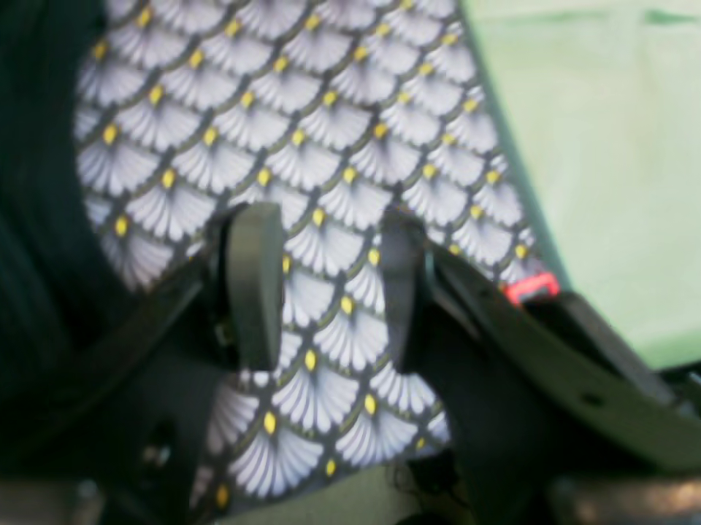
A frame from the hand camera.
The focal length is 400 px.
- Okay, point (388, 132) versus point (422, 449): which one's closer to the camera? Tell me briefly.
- Looks like point (422, 449).
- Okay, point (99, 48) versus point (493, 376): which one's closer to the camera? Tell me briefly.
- Looks like point (493, 376).
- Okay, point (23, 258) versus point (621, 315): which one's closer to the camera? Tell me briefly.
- Looks like point (23, 258).
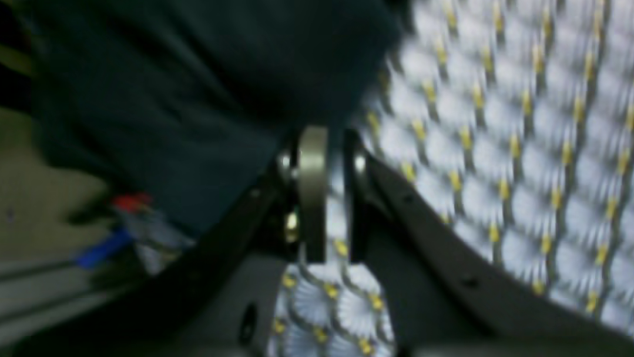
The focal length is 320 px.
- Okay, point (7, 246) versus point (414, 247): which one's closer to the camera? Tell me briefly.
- Looks like point (414, 247).
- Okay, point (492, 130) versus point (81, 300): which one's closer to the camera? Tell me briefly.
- Looks like point (492, 130).
